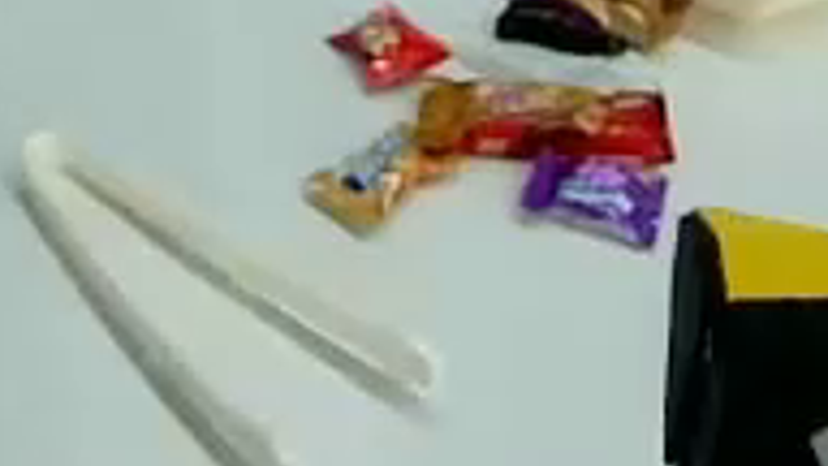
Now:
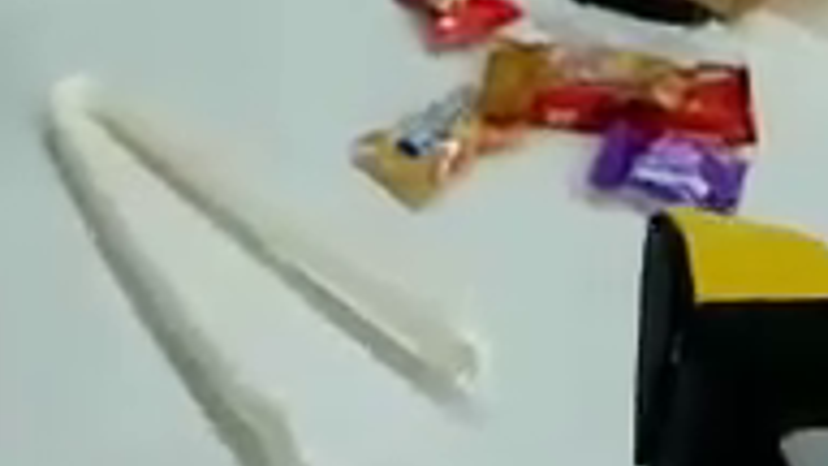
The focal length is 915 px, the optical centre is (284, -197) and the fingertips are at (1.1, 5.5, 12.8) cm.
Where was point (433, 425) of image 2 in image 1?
[397, 434]
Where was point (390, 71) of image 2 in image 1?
[330, 112]
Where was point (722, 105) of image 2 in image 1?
[641, 129]
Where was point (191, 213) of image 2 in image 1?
[161, 255]
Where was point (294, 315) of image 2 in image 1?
[264, 341]
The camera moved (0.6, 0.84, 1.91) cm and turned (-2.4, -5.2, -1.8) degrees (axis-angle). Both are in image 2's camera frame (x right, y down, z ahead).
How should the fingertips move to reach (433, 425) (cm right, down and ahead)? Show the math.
Match in image 1: (397, 434)
Lens distortion: too large to triangulate
Estimated depth ≈ 15.8 cm
Right of the camera ≈ 3.1 cm
Down from the camera ≈ 13.1 cm
From the fingertips = (right, down, depth) − fingertips = (3.1, 13.1, 15.8) − (1.1, 5.5, 12.8) = (2.0, 7.6, 3.0) cm
Between the fingers? no
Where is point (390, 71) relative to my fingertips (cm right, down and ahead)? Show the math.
Match in image 1: (330, 112)
Lens distortion: too large to triangulate
Estimated depth ≈ 27.2 cm
Right of the camera ≈ 3.3 cm
Down from the camera ≈ 8.2 cm
From the fingertips = (right, down, depth) − fingertips = (3.3, 8.2, 27.2) − (1.1, 5.5, 12.8) = (2.2, 2.7, 14.4) cm
Between the fingers? no
